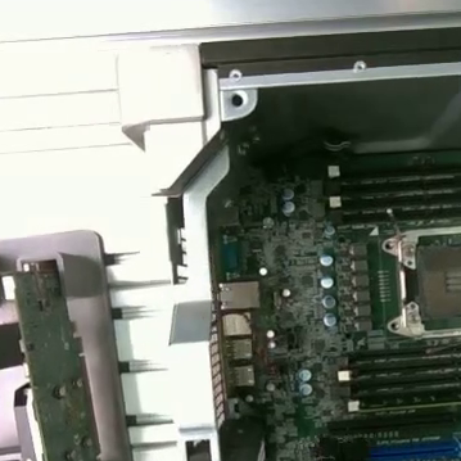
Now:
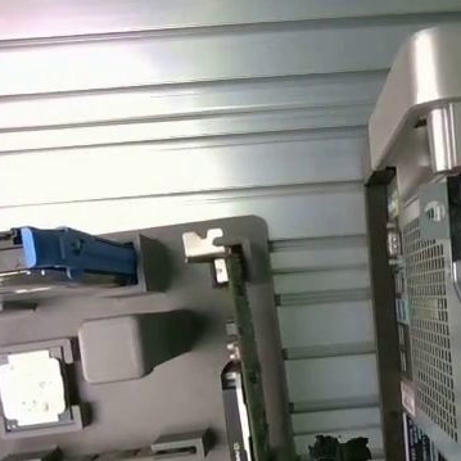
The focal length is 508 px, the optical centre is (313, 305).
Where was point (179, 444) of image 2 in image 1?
[4, 458]
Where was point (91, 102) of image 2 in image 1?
out of view
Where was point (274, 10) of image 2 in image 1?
[108, 22]
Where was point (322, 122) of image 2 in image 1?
hidden
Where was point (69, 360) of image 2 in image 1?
out of view
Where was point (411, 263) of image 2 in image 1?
hidden
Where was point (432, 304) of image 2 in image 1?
hidden
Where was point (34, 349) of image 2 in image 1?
out of view
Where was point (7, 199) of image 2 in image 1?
out of view
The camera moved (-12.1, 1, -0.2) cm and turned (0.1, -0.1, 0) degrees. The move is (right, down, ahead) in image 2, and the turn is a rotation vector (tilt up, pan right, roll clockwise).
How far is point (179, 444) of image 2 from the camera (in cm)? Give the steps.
Same point in image 1: (4, 458)
Lens distortion: too large to triangulate
Depth ~ 34.6 cm
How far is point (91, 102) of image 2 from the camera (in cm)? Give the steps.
Same point in image 1: out of view, so can't triangulate
Depth ~ 37.1 cm
